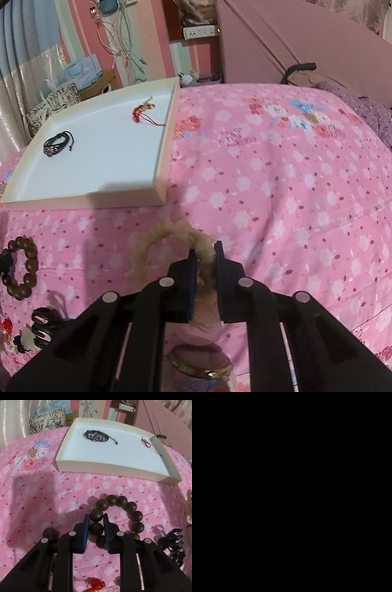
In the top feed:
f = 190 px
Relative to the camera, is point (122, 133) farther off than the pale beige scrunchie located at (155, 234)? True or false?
true
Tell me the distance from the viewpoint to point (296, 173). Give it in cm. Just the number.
17.8
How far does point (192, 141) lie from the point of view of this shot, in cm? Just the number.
22.7
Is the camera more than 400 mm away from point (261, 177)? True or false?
false
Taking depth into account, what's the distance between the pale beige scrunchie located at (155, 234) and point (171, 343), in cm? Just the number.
9.3
